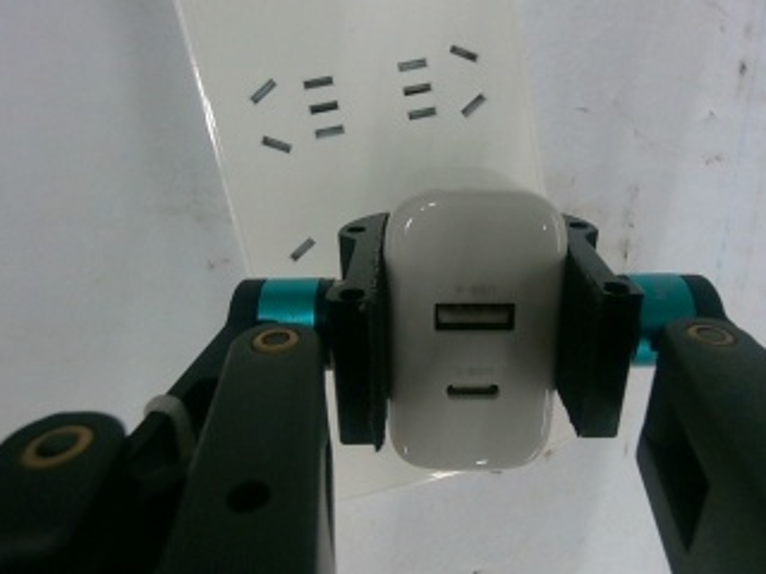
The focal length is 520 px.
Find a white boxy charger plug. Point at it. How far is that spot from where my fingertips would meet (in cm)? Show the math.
Where the fingertips would meet: at (461, 316), depth ≈ 11.2 cm
White boxy charger plug: at (475, 242), depth ≈ 9.2 cm
Ahead = object depth − fingertip depth = 9.2 − 11.2 = -2.0 cm
Right of the fingertips ≈ 0.1 cm
Down from the fingertips ≈ -1.4 cm
Straight-line distance = √(ahead² + right² + down²) = √((-2.0)² + 0.1² + (-1.4)²) = 2.4 cm
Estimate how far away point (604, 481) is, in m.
0.200
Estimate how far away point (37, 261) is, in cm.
16.0
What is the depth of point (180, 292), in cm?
16.7
